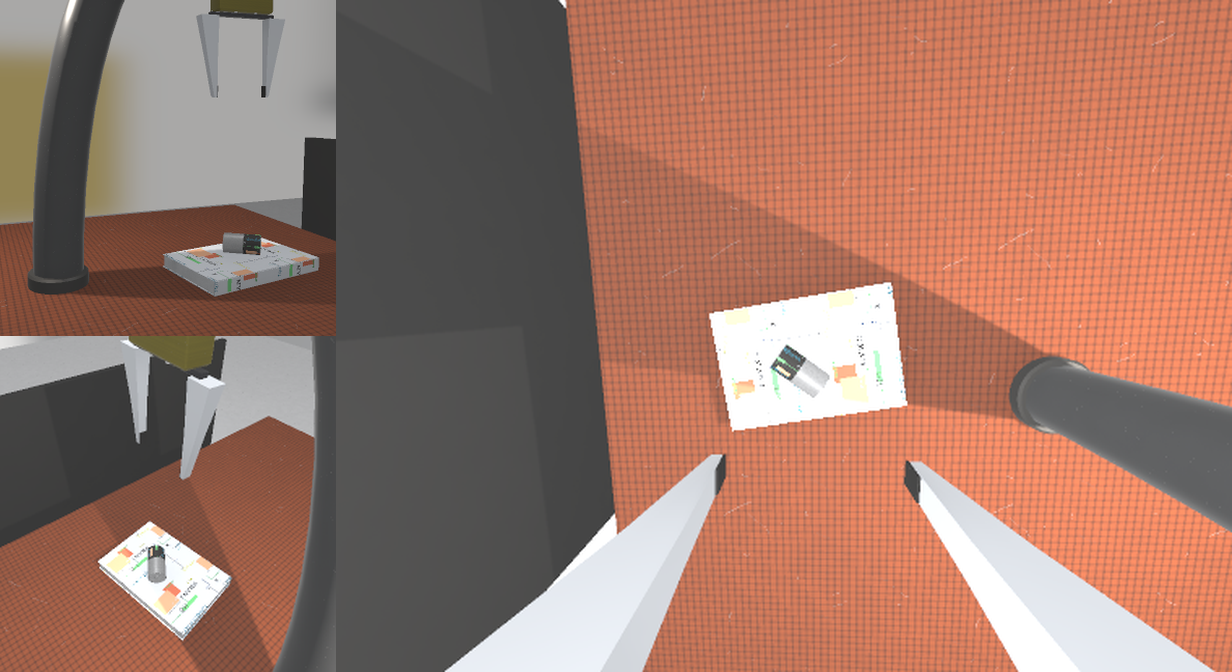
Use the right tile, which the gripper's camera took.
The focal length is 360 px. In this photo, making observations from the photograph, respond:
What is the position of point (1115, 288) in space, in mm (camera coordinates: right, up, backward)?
(378, 52, -422)

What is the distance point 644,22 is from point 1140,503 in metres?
0.815

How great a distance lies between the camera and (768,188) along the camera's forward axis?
17.00 inches

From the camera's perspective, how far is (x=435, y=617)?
468 millimetres

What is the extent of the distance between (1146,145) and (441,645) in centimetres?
107.1

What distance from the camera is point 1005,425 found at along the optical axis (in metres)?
0.441

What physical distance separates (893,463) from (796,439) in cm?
12.7

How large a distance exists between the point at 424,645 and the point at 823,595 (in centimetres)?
53.1

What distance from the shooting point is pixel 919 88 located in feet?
1.360

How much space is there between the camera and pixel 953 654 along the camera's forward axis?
472 mm

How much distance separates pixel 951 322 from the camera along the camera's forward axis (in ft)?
1.424

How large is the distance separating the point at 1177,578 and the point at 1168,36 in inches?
24.66

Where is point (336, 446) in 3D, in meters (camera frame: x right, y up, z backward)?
(-0.483, -0.122, -0.382)

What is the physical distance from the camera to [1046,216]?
16.49 inches

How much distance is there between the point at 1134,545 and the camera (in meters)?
0.446

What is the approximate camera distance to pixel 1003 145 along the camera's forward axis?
41.5 cm

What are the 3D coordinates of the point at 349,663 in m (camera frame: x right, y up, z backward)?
(-0.479, -0.362, -0.376)

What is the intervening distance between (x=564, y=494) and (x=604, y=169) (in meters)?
0.656
